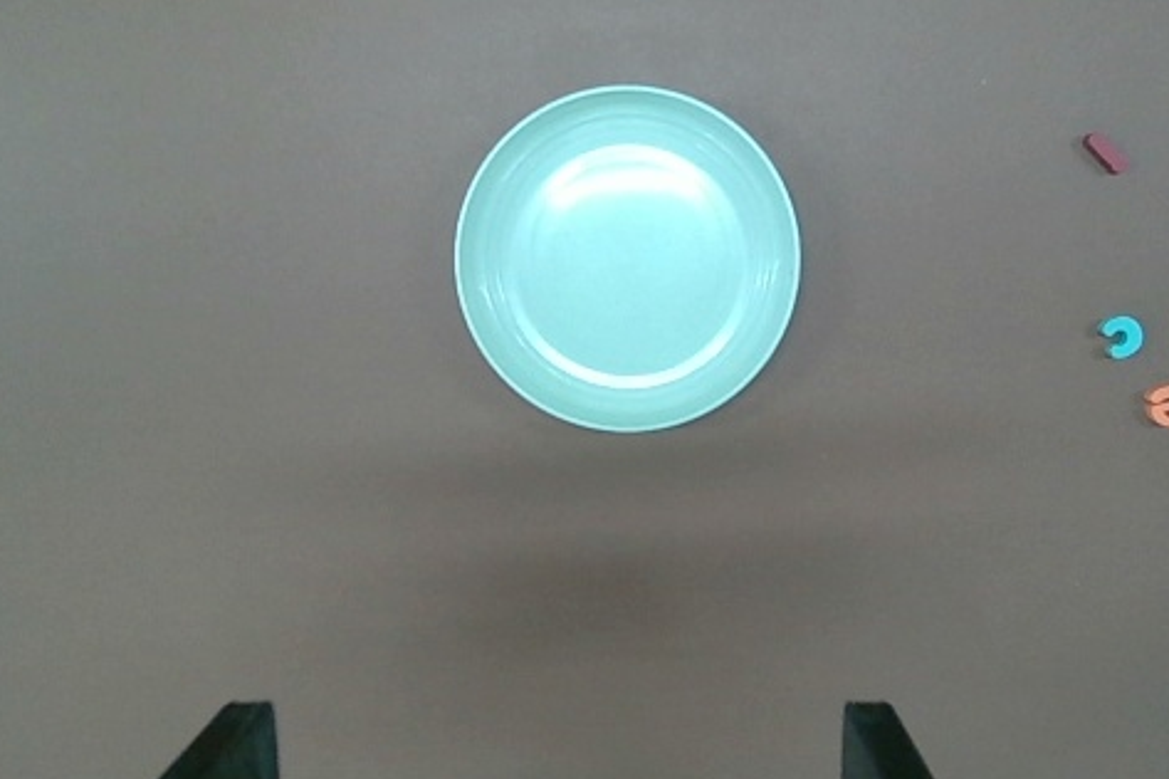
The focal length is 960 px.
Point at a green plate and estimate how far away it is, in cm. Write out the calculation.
Location: (628, 251)
Opposite edges: (455, 259), (799, 259)
Apparent size = 799 − 455 = 344 px
Actual size ≈ 19.7 cm
Depth = focal length × actual size ÷ apparent size = 960 × 19.7 ÷ 344 = 55.0 cm
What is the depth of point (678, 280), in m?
0.565
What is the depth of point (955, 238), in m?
0.564
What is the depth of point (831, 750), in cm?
60.3
